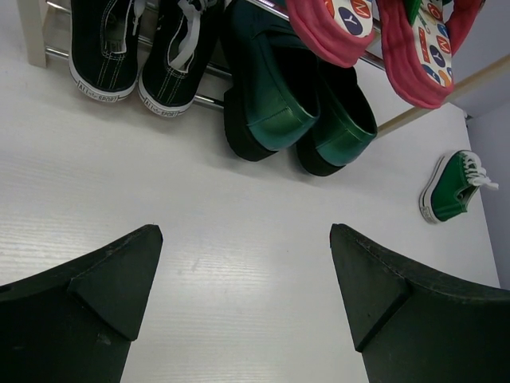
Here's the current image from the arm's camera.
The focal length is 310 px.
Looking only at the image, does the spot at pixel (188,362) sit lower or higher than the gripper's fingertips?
lower
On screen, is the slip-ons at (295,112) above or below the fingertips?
above
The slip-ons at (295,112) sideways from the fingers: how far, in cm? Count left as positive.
-4.7
